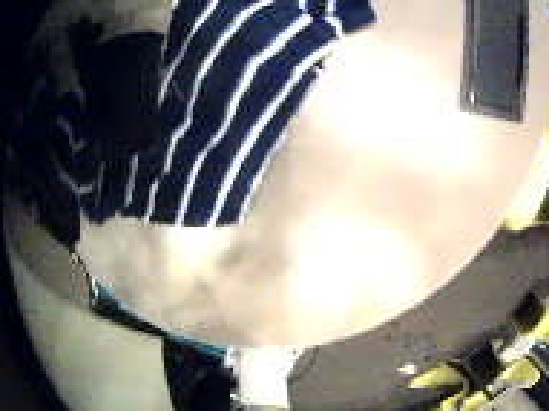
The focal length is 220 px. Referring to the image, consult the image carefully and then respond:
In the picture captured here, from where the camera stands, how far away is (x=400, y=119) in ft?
0.62

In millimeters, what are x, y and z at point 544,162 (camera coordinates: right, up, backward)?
(976, 159, -354)

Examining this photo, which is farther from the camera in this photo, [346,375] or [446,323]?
[346,375]

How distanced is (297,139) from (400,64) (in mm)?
134

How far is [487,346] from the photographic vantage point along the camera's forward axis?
60.87 inches

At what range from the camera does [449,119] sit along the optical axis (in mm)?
178

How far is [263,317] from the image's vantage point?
0.994 feet

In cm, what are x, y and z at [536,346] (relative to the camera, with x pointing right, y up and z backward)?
(356.5, -255.0, -127.8)

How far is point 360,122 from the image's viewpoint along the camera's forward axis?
0.20 meters

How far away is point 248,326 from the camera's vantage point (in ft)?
1.02

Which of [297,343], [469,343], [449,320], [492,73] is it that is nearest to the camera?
[492,73]

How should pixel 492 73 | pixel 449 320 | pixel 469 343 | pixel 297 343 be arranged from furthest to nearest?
pixel 469 343 → pixel 449 320 → pixel 297 343 → pixel 492 73

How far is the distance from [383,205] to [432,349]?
7.380ft

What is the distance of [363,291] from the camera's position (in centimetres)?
27.5

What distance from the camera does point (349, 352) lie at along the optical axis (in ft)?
4.80

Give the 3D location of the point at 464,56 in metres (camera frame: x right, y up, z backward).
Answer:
(0.195, 0.182, -0.146)

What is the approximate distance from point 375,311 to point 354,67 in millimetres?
330

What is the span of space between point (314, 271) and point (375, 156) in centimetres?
15.7

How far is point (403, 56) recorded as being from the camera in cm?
16.4

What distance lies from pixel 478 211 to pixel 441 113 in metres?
0.17

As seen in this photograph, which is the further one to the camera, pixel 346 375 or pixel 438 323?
pixel 346 375

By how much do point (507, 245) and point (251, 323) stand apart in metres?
1.90

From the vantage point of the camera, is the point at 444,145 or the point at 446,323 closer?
the point at 444,145
